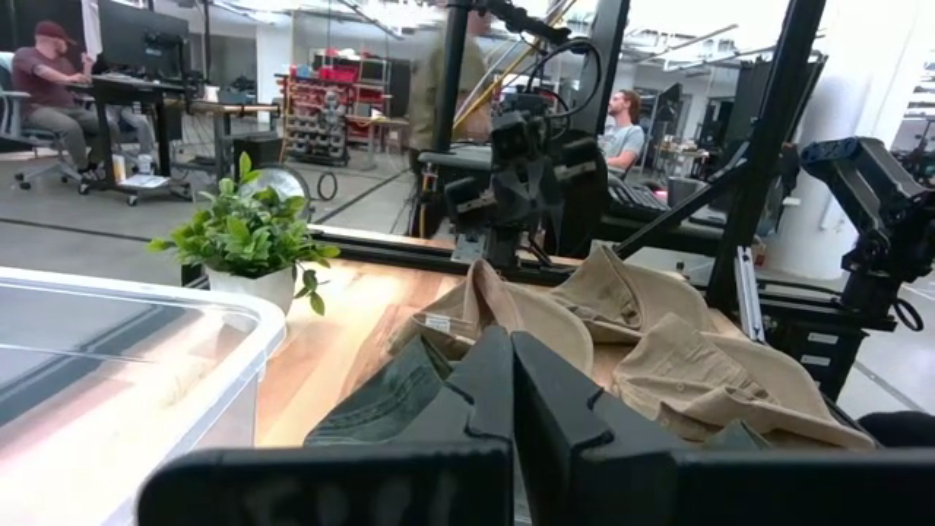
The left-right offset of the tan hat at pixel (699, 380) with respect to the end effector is twenty-two centimetres right.
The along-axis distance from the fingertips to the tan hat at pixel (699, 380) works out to thirty-one centimetres.
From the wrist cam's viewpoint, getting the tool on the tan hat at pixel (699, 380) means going down.
